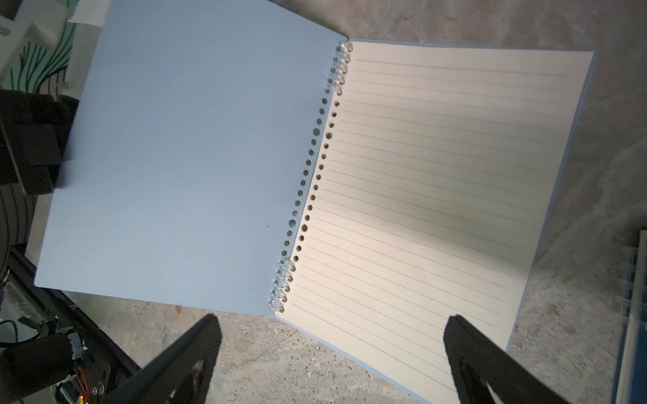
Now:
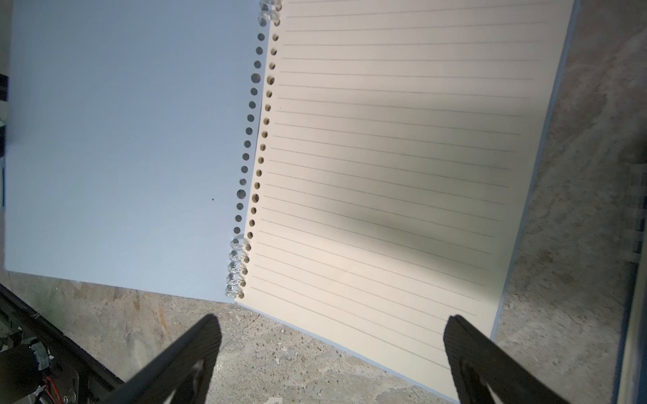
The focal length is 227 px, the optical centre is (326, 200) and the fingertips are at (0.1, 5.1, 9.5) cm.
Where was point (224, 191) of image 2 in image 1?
[278, 214]
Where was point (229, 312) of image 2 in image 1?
[268, 325]
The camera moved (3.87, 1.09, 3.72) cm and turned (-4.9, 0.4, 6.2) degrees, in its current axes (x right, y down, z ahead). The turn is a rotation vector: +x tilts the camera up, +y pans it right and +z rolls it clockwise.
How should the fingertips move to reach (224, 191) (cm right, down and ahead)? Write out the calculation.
In image 1: (278, 214)
Lens distortion: small
With the camera's turn undone = (278, 214) rotated by (4.9, -0.4, -6.2) degrees = (277, 200)
Parallax in x = 277 - 224 = 53 px
Pixels from centre = 277 - 326 = -49 px
Depth = (focal length * move right - pixels from centre * move ahead) / parallax = (227 * 3.87 - (-49) * 3.72) / 53 = (878.49 - (-182.28)) / 53 = 1060.77 / 53 = 20.0 cm
Right of the camera = (x - centre x) * depth / focal length = (224 - 326) * 20.0 / 227 = -9.0 cm
Down from the camera = (y - centre y) * depth / focal length = (191 - 200) * 20.0 / 227 = -0.8 cm
From the fingertips = (right, down, depth) - fingertips = (-9.0, -0.8, 20.0) - (0.1, 5.1, 9.5) = (-9.1, -5.9, 10.5) cm
Between the fingers? no
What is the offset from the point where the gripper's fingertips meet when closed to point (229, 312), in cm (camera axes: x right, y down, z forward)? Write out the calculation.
In image 1: (268, 325)
Lens distortion: small
With the camera's turn undone = (268, 325) rotated by (4.9, -0.4, -6.2) degrees = (281, 306)
Parallax in x = 281 - 229 = 52 px
Pixels from centre = 281 - 326 = -45 px
Depth = (focal length * move right - pixels from centre * move ahead) / parallax = (227 * 3.87 - (-45) * 3.72) / 52 = (878.49 - (-167.4)) / 52 = 1045.89 / 52 = 20.1 cm
Right of the camera ≈ -8.6 cm
Down from the camera ≈ 9.3 cm
From the fingertips = (right, down, depth) - fingertips = (-8.6, 9.3, 20.1) - (0.1, 5.1, 9.5) = (-8.7, 4.2, 10.6) cm
Between the fingers? no
